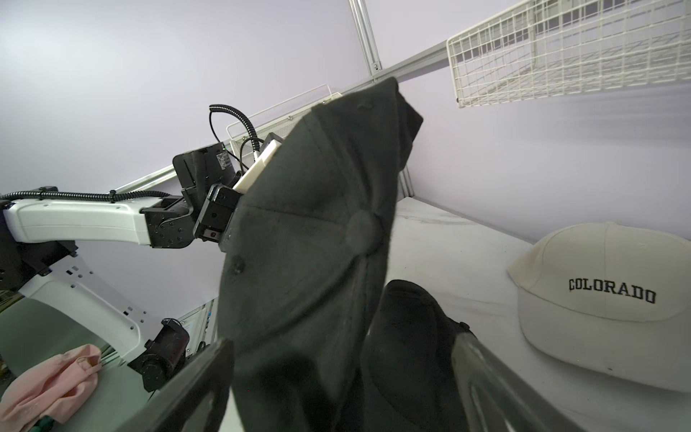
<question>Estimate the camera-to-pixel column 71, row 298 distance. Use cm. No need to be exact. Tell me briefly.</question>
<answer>Roughly 39 centimetres.</answer>
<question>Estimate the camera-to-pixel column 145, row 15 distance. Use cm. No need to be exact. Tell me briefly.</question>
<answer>Roughly 57 centimetres.</answer>
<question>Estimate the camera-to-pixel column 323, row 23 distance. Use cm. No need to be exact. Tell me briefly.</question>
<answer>Roughly 69 centimetres.</answer>
